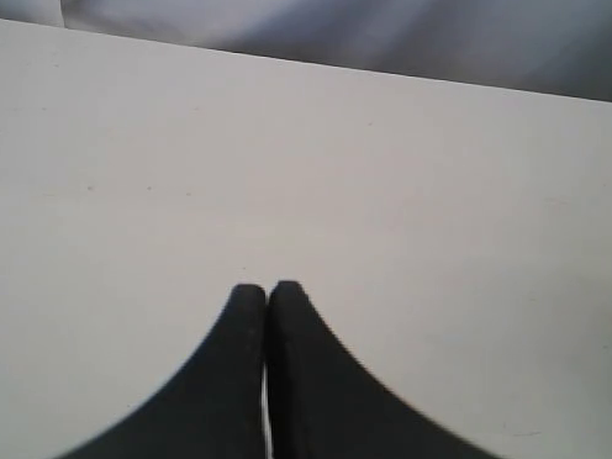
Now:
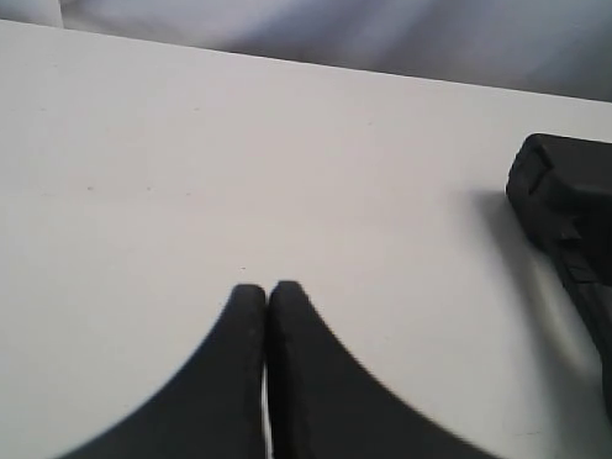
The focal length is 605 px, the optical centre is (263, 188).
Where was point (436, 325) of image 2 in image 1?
[438, 325]
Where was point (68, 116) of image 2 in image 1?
[68, 115]
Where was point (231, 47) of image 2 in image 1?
[231, 47]
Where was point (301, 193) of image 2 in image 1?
[303, 192]
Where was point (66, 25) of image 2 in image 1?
[66, 24]
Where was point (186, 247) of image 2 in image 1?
[187, 247]
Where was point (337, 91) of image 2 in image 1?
[338, 91]
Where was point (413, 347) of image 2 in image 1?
[416, 347]
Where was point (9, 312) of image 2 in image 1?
[8, 312]
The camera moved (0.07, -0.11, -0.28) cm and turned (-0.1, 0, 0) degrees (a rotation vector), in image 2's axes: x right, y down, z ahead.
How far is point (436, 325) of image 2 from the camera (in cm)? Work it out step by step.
In image 1: (438, 325)
Lens distortion: small
With the camera's turn undone = (438, 325) rotated by (0.1, 0, 0) degrees = (438, 324)
Disparity in x = 438 - 436 = 2 px, too small to triangulate
Depth by eye ~ 36.8 cm
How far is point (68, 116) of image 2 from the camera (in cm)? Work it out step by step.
In image 1: (68, 115)
Lens distortion: small
With the camera's turn undone = (68, 115) rotated by (0.1, 0, 0) degrees = (68, 114)
Disparity in y = 114 - 116 = -2 px, too small to triangulate
Depth by eye ~ 54.0 cm
